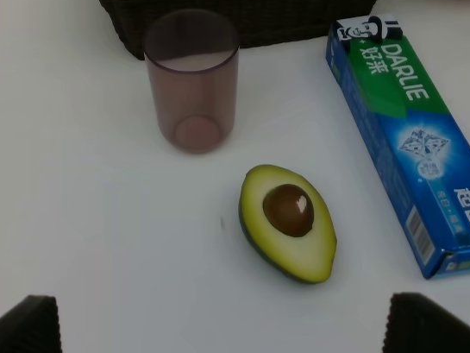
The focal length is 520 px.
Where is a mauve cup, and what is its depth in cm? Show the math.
Pixel: (191, 44)
Opposite edges: (191, 9), (191, 152)
Apparent size = 152 - 9 = 143 px
Actual size ≈ 11.0 cm
Distance = focal length · actual size / apparent size = 520 · 11.0 / 143 = 40.0 cm
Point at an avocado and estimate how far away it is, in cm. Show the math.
Pixel: (285, 215)
Opposite edges: (245, 179), (331, 265)
Apparent size = √((331 - 245)² + (265 - 179)²) = 122 px
Actual size ≈ 8.1 cm
Distance = focal length · actual size / apparent size = 520 · 8.1 / 122 = 34.5 cm
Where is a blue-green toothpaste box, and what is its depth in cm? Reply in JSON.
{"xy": [424, 159], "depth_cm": 37.2}
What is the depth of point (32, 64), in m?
0.49
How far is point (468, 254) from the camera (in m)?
0.34
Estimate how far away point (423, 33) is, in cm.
51.1
